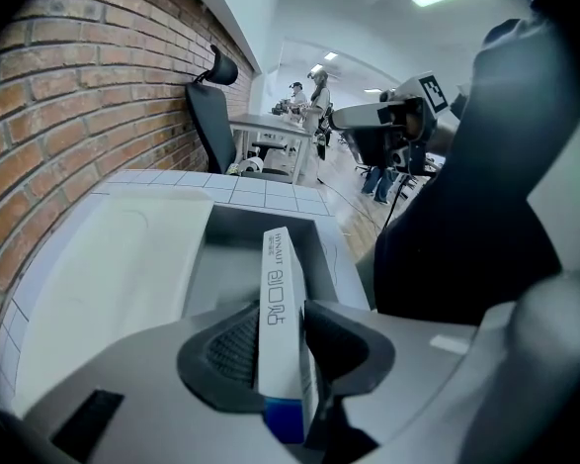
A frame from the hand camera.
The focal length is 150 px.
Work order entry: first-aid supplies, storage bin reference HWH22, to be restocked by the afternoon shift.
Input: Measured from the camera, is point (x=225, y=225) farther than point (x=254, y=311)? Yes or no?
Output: Yes.
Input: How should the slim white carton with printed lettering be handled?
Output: Hold it gently to avoid crushing it.
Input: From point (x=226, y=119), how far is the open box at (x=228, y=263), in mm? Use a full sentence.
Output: The 3D distance between point (x=226, y=119) and the open box at (x=228, y=263) comes to 1030 mm.
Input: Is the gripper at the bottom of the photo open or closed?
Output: The gripper is closed around a slim white carton.
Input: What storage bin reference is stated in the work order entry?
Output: The storage bin reference is HWH22.
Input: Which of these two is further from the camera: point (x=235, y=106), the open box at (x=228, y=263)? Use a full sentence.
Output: When point (x=235, y=106) and the open box at (x=228, y=263) are compared by camera distance, the farther is point (x=235, y=106).
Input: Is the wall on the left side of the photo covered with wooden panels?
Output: No, it is brick.
